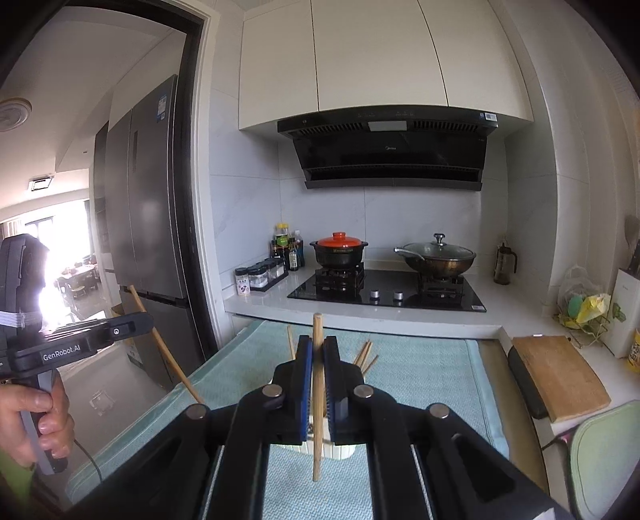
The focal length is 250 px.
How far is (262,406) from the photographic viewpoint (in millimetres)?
69

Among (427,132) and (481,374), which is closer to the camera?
(481,374)

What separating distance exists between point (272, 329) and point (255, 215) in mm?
592

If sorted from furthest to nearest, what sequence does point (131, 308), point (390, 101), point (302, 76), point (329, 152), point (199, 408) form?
1. point (131, 308)
2. point (329, 152)
3. point (302, 76)
4. point (390, 101)
5. point (199, 408)

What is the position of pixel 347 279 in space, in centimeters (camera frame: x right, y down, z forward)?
(13.1, 1.2, 101.5)

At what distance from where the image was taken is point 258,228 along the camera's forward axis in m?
1.172

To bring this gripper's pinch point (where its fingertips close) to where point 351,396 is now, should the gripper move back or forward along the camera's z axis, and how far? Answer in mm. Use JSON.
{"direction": "back", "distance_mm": 52}

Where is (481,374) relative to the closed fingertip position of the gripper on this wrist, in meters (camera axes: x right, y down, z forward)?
(0.437, 0.221, 0.376)

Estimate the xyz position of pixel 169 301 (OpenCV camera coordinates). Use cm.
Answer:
(-70.7, 11.6, 103.0)

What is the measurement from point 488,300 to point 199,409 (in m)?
1.015

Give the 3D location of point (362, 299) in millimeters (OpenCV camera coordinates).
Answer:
(173, 84, 902)

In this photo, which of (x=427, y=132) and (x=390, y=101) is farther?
(x=427, y=132)

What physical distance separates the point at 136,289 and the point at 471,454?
154.1 cm

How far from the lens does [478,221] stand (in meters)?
1.035

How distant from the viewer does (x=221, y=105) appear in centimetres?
78.5

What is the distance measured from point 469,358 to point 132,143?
170.3cm

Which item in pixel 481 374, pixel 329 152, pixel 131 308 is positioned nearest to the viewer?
pixel 481 374

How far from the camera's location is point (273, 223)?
1312 millimetres

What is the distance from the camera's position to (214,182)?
0.843m

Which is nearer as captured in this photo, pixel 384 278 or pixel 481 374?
pixel 481 374

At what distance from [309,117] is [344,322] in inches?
31.11

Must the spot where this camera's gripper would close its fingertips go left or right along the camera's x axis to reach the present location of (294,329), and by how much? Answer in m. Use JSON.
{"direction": "left", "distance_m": 0.076}

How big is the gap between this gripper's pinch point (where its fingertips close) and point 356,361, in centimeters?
33.1

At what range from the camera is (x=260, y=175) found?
114.4 cm

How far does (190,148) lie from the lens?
28.55 inches

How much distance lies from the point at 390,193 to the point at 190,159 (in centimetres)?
93.5

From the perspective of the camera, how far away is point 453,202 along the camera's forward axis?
105.9 centimetres
